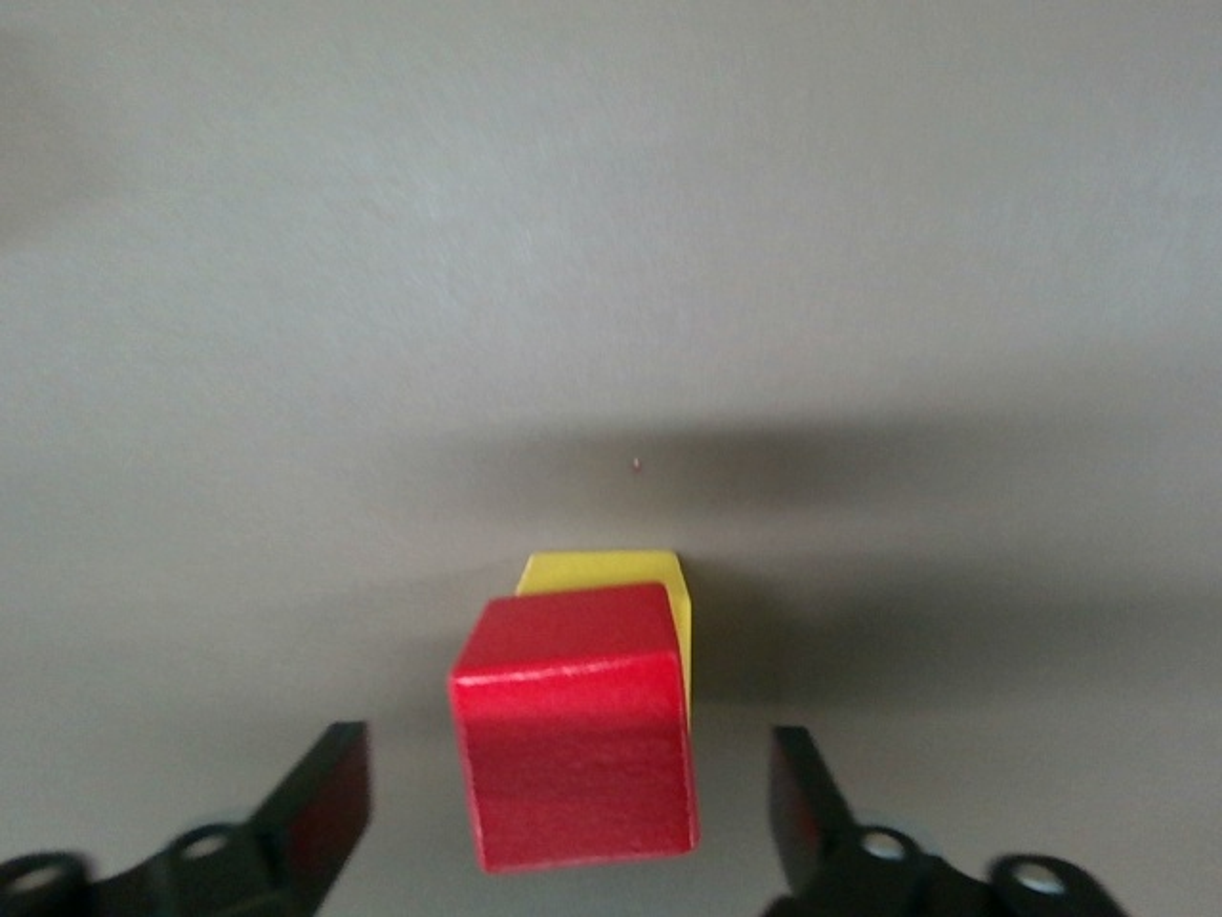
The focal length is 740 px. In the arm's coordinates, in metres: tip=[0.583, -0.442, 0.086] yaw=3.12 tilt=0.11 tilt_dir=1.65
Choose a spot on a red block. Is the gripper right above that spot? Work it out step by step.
Red block: pixel (566, 679)
Where the gripper would land: (572, 720)
Error right in the picture ≈ -0.001 m
Error up in the picture ≈ 0.010 m
Picture right, in the arm's axes = (cos(yaw), sin(yaw)) = (cos(3.12), sin(3.12)) = (-1.000, 0.022)
Picture up, in the arm's axes = (-sin(yaw), cos(yaw)) = (-0.022, -1.000)
Move = error right × picture right + error up × picture up = -0.001 × (-1.000, 0.022) + 0.010 × (-0.022, -1.000) = (0.001, -0.010) m
New position = tip + move = (0.583, -0.442) + (0.001, -0.010) = (0.584, -0.452) m
Distance to move = √(0.001² + (-0.010)²) = 0.010 m
Lined up (within 0.02 m)? 0.010 < 0.02, so yes
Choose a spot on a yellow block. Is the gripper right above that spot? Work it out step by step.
Yellow block: pixel (554, 572)
Where the gripper would land: (572, 720)
Error right in the picture ≈ -0.009 m
Error up in the picture ≈ 0.011 m
Picture right, in the arm's axes = (cos(yaw), sin(yaw)) = (cos(3.12), sin(3.12)) = (-1.000, 0.022)
Picture up, in the arm's axes = (-sin(yaw), cos(yaw)) = (-0.022, -1.000)
Move = error right × picture right + error up × picture up = -0.009 × (-1.000, 0.022) + 0.011 × (-0.022, -1.000) = (0.009, -0.011) m
New position = tip + move = (0.583, -0.442) + (0.009, -0.011) = (0.592, -0.453) m
Distance to move = √(0.009² + (-0.011)²) = 0.014 m
Lined up (within 0.02 m)? 0.014 < 0.02, so yes
